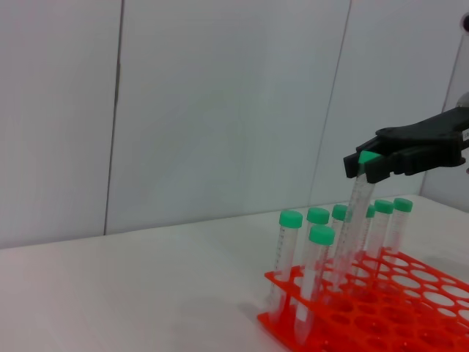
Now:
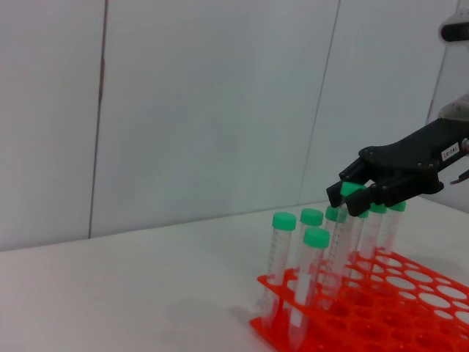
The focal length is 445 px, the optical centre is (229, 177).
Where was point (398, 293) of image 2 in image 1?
[403, 291]
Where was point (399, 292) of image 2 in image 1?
[404, 290]
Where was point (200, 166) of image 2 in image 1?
[211, 166]
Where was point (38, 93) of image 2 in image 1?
[57, 95]
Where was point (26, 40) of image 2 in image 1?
[46, 44]
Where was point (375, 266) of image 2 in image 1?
[382, 265]
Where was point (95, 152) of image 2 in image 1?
[110, 152]
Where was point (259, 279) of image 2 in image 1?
[266, 275]
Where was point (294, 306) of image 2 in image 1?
[300, 302]
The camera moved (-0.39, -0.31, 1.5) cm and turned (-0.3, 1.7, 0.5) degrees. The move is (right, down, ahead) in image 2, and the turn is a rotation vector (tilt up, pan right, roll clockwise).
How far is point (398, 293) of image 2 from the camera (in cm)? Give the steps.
Same point in image 1: (403, 291)
Lens distortion: small
Without the rotation = (403, 291) rotated by (0.3, -1.7, -0.5) degrees = (389, 286)
Disparity in x = 389 - 398 = -9 px, too small to triangulate
Estimated depth ≈ 42.9 cm
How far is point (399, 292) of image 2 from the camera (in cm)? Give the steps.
Same point in image 1: (404, 290)
Lens distortion: small
Without the rotation = (404, 290) rotated by (0.3, -1.7, -0.5) degrees = (390, 285)
Disparity in x = 390 - 399 = -9 px, too small to triangulate
Estimated depth ≈ 43.5 cm
